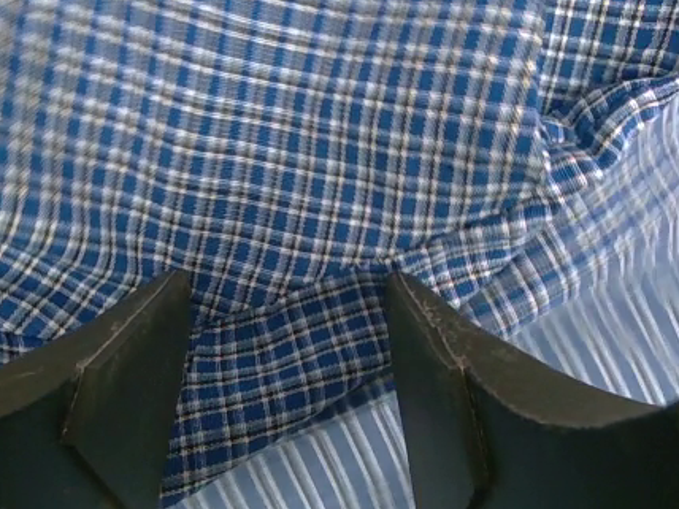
Q: For this image, is pixel [237, 249] less than 10 inches away from the camera? Write 1 for yes and 0 for no.
A: 1
Q: Guess how far pixel [76, 205] is from the lens. (Unit: inches)
A: 5.1 inches.
Q: Distance of pixel [627, 191] from the lens (inches)?
A: 6.4 inches.
Q: Find the distance between pixel [544, 156] and the camera. (Unit: inches)
A: 5.8 inches.
Q: Range to pixel [368, 244] (inches)?
A: 5.7 inches.
Q: How far away does pixel [655, 68] sit from the point where this was shot (inches)?
A: 6.0 inches.
